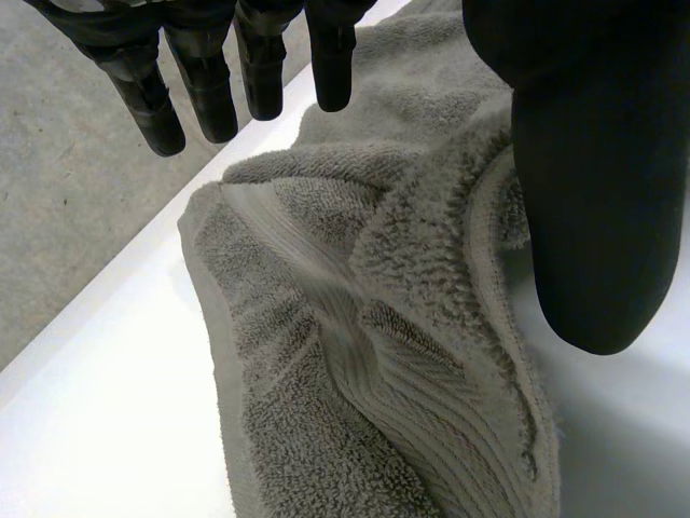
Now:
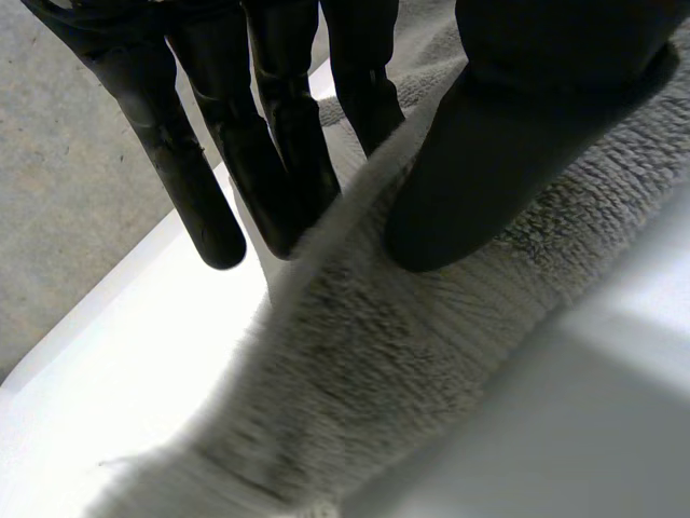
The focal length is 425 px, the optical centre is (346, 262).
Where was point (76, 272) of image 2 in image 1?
[17, 320]
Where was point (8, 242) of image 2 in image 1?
out of view
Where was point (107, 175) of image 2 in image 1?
[49, 220]
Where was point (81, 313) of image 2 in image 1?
[24, 364]
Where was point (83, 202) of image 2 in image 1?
[24, 248]
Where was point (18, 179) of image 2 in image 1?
out of view
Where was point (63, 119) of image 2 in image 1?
out of view
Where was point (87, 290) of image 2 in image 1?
[31, 339]
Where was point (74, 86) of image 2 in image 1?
[12, 132]
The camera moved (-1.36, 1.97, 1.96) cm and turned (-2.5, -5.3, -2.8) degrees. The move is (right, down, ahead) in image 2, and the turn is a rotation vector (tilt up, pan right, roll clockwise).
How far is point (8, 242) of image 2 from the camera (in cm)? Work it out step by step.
In image 1: out of view, so can't triangulate
Depth by eye ~ 56.6 cm
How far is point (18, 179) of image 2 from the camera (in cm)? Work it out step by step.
In image 1: out of view, so can't triangulate
Depth by eye ~ 55.3 cm
